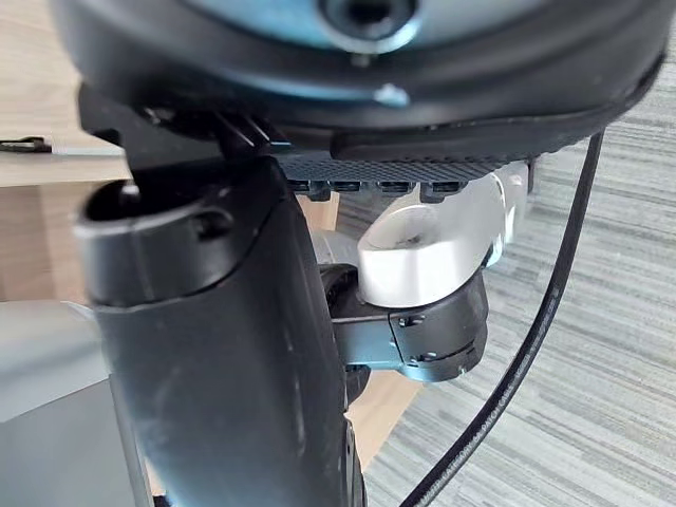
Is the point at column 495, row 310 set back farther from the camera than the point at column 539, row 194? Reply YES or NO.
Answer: YES
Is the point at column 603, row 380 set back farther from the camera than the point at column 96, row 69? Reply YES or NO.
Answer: YES
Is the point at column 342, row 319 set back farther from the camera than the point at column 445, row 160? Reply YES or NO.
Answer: YES
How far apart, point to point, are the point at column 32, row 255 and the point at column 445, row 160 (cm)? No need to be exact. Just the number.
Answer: 56
